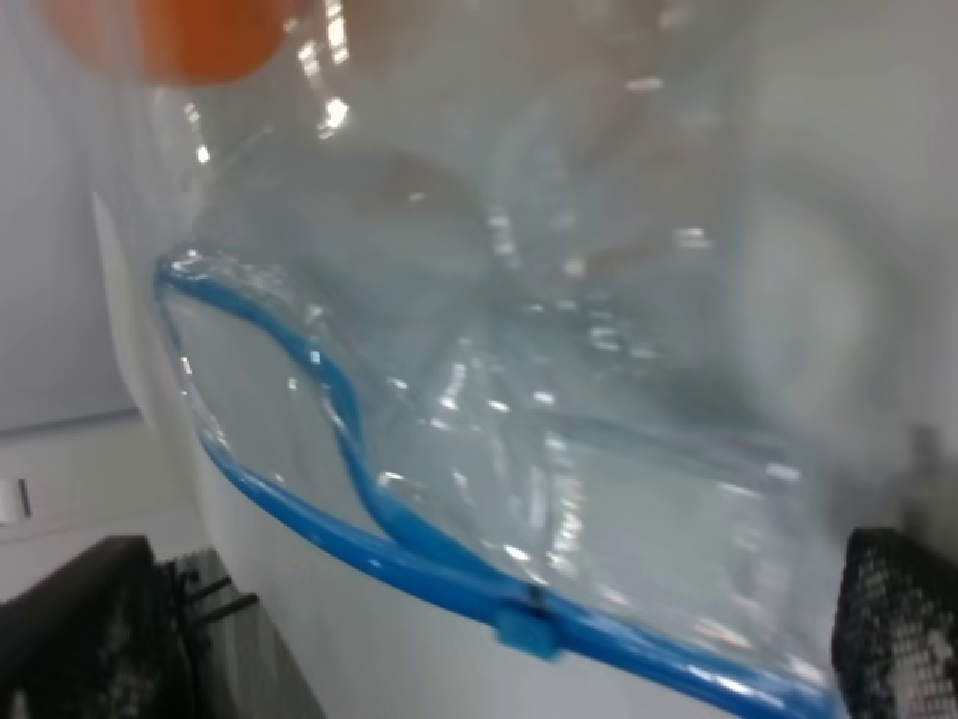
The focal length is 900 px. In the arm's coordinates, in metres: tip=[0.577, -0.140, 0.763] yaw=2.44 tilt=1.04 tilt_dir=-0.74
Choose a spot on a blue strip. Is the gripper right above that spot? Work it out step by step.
Blue strip: pixel (776, 695)
Where the gripper would land: (779, 501)
Error right in the image ≈ 0.007 m
Error up in the image ≈ -0.030 m
Image right, in the arm's axes = (cos(yaw), sin(yaw)) = (cos(2.44), sin(2.44)) = (-0.764, 0.645)
Image up, in the arm's axes = (-sin(yaw), cos(yaw)) = (-0.645, -0.764)
Move = error right × image right + error up × image up = 0.007 × (-0.764, 0.645) + (-0.030) × (-0.645, -0.764) = (0.014, 0.027) m
Goal = tip + move = (0.577, -0.140) + (0.014, 0.027) = (0.591, -0.113) m
Length of the move = √(0.014² + 0.027²) = 0.030 m
Lined up (within 0.02 m)? 0.030 ≥ 0.02, so no
